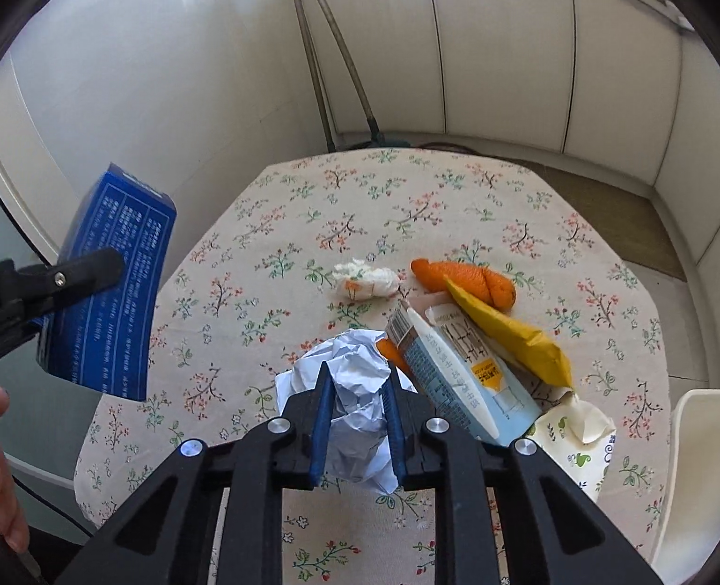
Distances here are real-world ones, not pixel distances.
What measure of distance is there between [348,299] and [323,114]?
69.5cm

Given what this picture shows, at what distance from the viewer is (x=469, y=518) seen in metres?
0.042

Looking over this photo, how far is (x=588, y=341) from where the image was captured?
0.192 metres

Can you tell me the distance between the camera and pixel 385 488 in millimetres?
107

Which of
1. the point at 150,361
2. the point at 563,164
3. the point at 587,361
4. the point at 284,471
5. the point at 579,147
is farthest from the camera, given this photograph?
the point at 563,164

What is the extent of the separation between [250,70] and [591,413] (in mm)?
840

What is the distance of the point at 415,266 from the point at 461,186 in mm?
150

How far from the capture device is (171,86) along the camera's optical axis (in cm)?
35.3

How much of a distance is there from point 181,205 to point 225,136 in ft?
0.624

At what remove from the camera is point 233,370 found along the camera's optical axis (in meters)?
0.242

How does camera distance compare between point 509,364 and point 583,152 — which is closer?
point 509,364

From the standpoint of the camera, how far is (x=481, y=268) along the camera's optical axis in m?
0.237

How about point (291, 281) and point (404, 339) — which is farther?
point (291, 281)

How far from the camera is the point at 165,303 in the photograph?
312mm

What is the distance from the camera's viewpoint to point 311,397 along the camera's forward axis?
0.302ft

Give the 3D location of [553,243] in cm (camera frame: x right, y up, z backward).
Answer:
(21.2, 5.5, -26.3)

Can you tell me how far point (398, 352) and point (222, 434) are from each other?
16.5cm

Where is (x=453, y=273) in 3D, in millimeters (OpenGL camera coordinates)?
(80, 16, -236)

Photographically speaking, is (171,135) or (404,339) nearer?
(404,339)

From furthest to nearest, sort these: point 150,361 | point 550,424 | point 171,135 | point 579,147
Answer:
1. point 579,147
2. point 171,135
3. point 150,361
4. point 550,424

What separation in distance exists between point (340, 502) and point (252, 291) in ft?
0.732

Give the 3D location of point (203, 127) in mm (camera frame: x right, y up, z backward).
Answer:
(-323, 348, -464)

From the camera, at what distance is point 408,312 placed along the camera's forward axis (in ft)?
0.623
